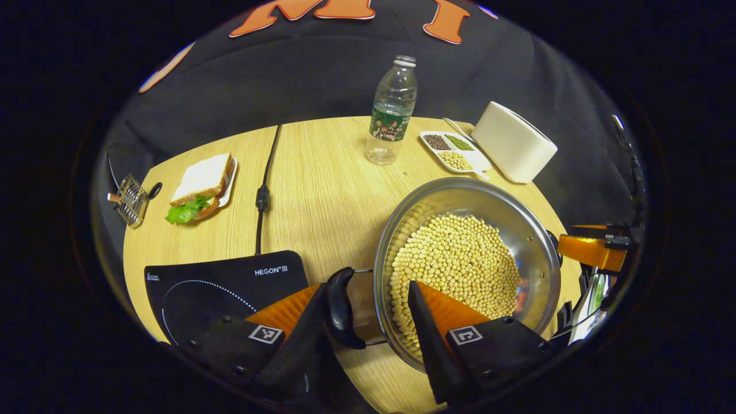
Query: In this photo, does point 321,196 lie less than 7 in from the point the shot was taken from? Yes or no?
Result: no
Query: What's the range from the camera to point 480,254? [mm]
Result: It's 211 mm away.
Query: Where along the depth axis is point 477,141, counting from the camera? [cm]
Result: 43.4 cm from the camera.
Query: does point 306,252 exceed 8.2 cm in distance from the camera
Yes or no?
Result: yes
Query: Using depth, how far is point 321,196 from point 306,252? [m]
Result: About 0.095 m, straight-line.
